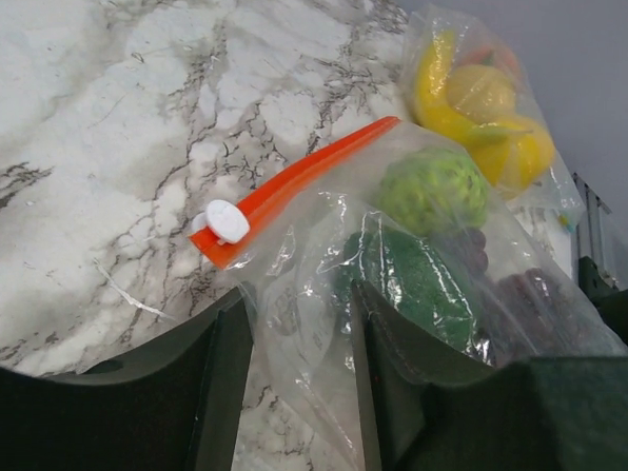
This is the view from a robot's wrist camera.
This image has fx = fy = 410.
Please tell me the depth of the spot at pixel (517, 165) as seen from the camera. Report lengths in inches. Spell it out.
Fourteen inches
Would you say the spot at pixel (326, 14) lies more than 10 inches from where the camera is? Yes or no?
Yes
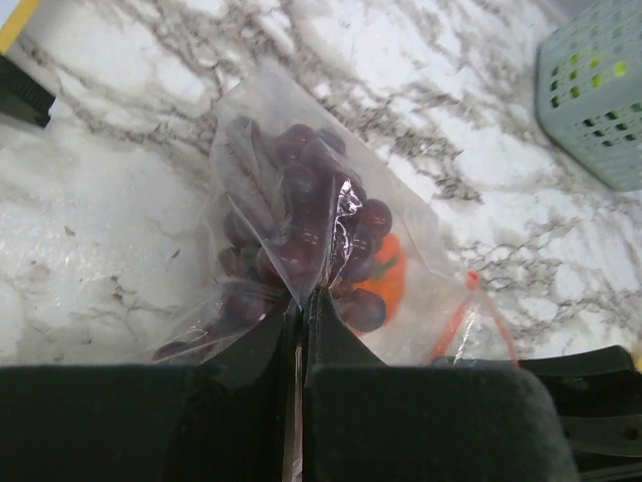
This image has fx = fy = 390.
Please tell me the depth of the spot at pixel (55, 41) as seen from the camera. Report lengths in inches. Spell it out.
Eight inches
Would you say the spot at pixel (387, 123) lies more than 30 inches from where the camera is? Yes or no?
No
